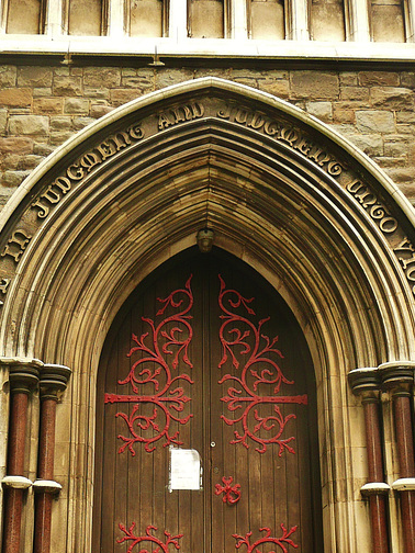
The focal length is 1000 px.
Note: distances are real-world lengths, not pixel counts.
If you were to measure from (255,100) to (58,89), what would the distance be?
5.40 feet

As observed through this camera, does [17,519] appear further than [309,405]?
No

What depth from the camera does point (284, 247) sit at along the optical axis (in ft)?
28.1

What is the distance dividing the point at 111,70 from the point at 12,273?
6.41ft

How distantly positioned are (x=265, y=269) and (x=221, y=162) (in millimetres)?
1027

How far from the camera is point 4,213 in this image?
26.0 feet

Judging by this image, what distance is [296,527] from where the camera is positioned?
325 inches

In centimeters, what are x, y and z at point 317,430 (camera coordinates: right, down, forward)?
(93, 131, 845)

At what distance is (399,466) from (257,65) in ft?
11.6

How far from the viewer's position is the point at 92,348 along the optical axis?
325 inches

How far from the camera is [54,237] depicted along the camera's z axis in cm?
798

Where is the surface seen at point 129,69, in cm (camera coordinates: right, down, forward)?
(-66, -174, 845)

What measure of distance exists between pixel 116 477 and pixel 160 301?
161 cm

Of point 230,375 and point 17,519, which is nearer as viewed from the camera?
point 17,519

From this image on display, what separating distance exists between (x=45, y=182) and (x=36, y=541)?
2.83 metres

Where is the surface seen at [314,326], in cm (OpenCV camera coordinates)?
(91, 42, 846)

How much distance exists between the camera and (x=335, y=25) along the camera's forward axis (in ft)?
29.2

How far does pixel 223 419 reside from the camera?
8.53m

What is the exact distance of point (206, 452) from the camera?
27.6 feet

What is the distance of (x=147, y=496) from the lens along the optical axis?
27.1 feet
